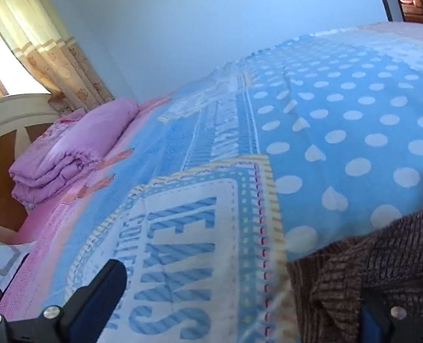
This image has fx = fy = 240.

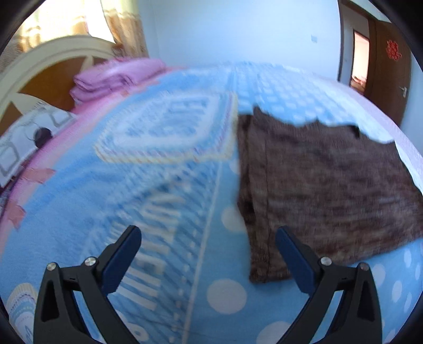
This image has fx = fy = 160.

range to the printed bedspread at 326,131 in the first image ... 29 cm
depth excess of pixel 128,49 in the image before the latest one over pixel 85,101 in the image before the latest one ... 60 cm
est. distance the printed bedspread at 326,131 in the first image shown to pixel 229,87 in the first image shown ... 43 cm
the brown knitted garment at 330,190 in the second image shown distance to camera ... 15 cm
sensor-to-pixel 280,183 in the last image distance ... 16 cm
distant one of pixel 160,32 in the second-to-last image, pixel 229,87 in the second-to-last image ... pixel 160,32 in the second-to-last image
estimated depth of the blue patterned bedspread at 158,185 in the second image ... 18 cm
